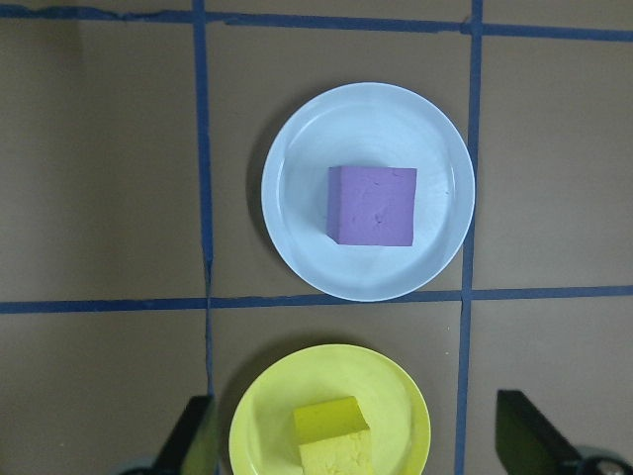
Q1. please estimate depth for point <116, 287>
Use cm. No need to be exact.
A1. 41 centimetres.

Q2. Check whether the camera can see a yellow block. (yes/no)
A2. Yes.

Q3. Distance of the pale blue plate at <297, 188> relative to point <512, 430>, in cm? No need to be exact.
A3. 30 centimetres.

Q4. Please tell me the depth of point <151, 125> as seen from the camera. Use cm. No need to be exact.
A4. 39 centimetres.

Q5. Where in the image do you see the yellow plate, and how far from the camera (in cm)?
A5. <257, 415>, 43 centimetres

